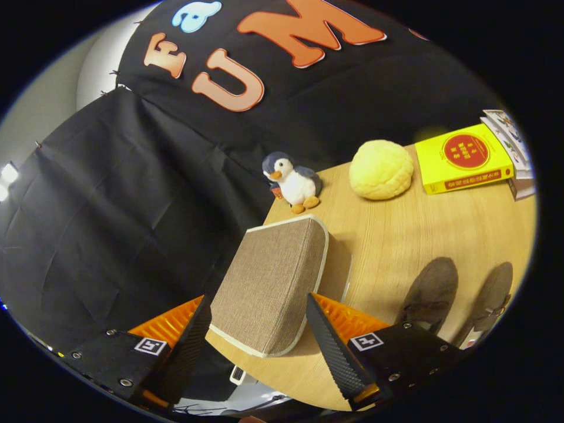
distance from camera to the wooden table located at x=404, y=235? Reply in plain English. Along the camera's viewing axis, the wooden table located at x=404, y=235 is 0.345 meters out.
Pick the nearer of the round yellow bun-shaped cushion located at x=382, y=170 and the storage box located at x=275, y=275. Reply in plain English. For the round yellow bun-shaped cushion located at x=382, y=170 versus the storage box located at x=275, y=275, closer to the camera is the storage box.
Tell me the distance from the viewpoint to the penguin plush located at x=293, y=181. Reply in plain English. The range from the camera to the penguin plush located at x=293, y=181 is 0.588 meters.
Along the viewing direction, how far away is point x=411, y=279? Reply in plain English. Measured from the camera, point x=411, y=279 is 0.272 meters away.
Could you estimate how much farther point x=349, y=152 is from the camera than point x=388, y=162? Reply in plain English. The distance from the camera to point x=349, y=152 minus the distance to point x=388, y=162 comes out to 0.335 meters.
Please tell me the depth of point x=325, y=175 as seen from the camera. Reply in plain English. The z-distance from the camera to point x=325, y=175 is 0.691 meters.
What's the depth to point x=238, y=103? Reply in plain English. Relative to the camera, point x=238, y=103 sits at a depth of 0.677 meters.
What depth would a depth sensor at the camera report for point x=262, y=206? Reply in plain English. The distance from the camera to point x=262, y=206 comes out to 1.083 meters.
